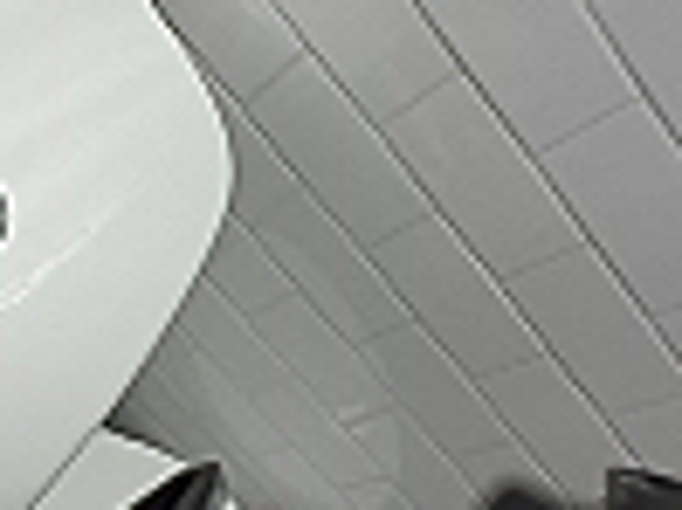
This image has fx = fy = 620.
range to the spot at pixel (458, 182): 0.46 m.
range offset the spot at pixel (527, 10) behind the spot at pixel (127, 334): 0.09 m.
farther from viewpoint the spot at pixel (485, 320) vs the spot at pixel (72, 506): The spot at pixel (72, 506).
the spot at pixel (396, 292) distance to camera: 0.53 m.
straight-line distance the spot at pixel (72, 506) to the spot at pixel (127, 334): 0.39 m.
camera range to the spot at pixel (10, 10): 0.32 m.
